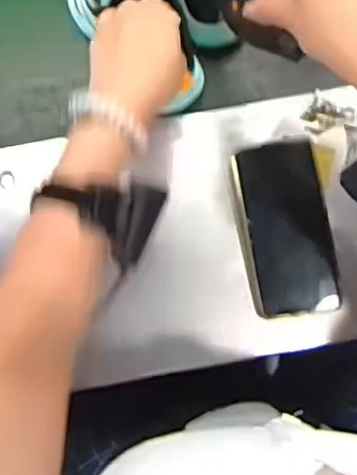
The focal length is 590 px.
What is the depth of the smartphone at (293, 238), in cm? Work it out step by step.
Edge pixels: (267, 142), (302, 313)
True size across the view ~ 15.9 cm
Size in pixels = sqrt((302 - 267)**2 + (313 - 142)**2) = 175 px
Depth = focal length * true size / size in pixels = 590 * 15.9 / 175 = 53.6 cm
